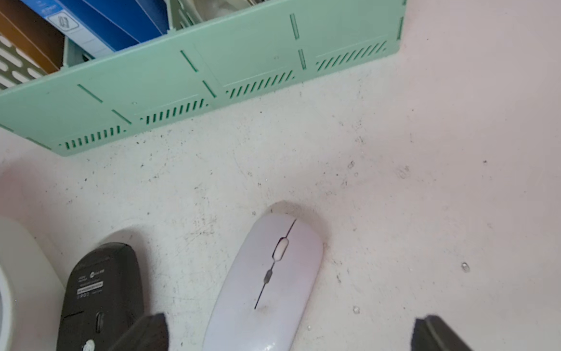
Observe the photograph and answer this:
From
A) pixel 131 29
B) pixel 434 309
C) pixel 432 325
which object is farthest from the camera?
pixel 131 29

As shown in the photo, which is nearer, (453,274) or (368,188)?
(453,274)

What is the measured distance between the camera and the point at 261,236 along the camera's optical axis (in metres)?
0.24

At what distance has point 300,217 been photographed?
0.832ft

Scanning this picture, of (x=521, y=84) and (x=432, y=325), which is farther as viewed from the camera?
(x=521, y=84)

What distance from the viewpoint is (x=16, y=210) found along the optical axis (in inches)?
12.48

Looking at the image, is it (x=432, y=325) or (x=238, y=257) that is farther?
(x=238, y=257)

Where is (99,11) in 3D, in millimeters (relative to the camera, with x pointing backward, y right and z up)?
(-218, -122, 104)

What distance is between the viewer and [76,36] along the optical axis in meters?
0.23

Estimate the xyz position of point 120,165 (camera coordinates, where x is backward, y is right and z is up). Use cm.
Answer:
(-30.5, -14.6, 0.9)

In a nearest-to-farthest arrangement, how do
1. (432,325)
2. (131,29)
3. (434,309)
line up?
(432,325), (434,309), (131,29)

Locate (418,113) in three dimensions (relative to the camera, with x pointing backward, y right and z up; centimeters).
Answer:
(-25.5, 11.2, 4.8)

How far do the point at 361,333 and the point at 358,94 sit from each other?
0.17 meters

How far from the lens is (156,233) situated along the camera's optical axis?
278 mm

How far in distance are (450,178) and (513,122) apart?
6.4 cm

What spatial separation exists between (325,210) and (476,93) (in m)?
0.15

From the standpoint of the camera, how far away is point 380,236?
0.775 ft

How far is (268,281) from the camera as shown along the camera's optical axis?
0.724 ft

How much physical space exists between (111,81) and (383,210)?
222mm

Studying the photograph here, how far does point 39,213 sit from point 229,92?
0.669ft

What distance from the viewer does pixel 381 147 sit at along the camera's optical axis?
25.4cm

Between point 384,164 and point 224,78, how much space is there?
0.14 metres

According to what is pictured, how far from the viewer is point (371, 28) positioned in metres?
0.24
